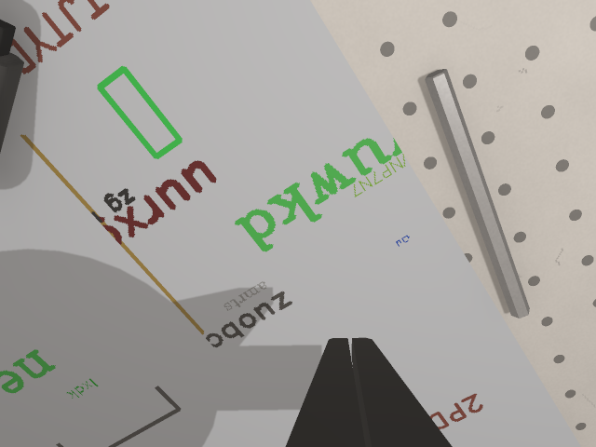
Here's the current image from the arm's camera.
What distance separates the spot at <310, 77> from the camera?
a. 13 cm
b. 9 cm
a
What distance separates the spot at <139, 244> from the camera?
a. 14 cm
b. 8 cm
a
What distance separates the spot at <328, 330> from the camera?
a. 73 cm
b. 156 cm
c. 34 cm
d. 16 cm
d
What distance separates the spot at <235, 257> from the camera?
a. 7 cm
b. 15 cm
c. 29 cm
b
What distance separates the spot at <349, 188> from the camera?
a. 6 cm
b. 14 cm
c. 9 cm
b
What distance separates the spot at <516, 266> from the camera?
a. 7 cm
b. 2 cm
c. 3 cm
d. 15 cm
d
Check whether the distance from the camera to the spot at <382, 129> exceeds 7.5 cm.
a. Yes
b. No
a
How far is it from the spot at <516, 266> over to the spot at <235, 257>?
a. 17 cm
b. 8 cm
b
